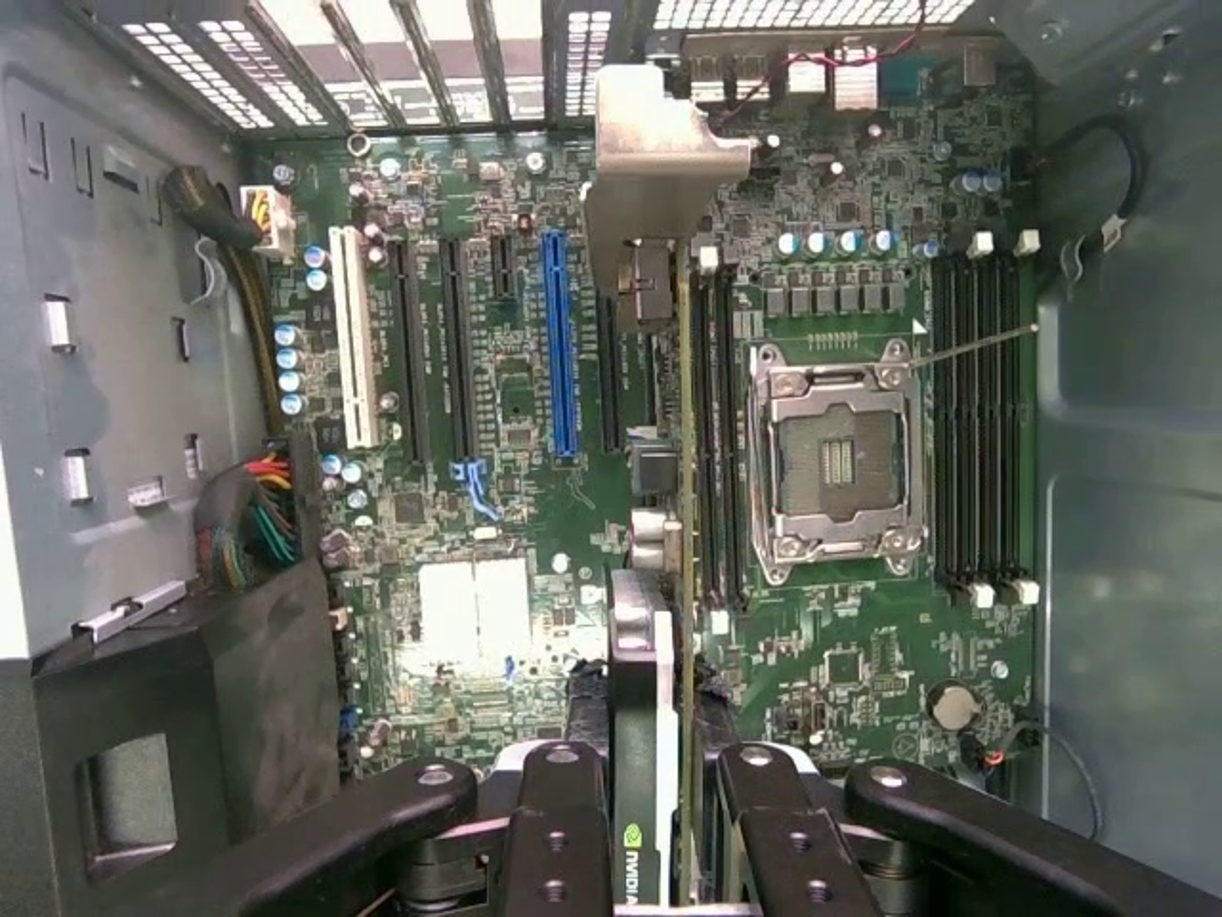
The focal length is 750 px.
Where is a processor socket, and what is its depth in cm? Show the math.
Position in the image: (833, 430)
Edge pixels: (831, 365), (839, 558)
Size in the image = √((839 - 831)² + (558 - 365)²) = 193 px
Actual size ≈ 8.2 cm
Depth = focal length × actual size / size in the image = 750 × 8.2 / 193 = 31.9 cm
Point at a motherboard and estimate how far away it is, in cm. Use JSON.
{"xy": [472, 396], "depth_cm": 30.9}
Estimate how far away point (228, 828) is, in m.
0.204
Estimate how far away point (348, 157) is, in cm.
29.8
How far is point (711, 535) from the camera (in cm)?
32.2
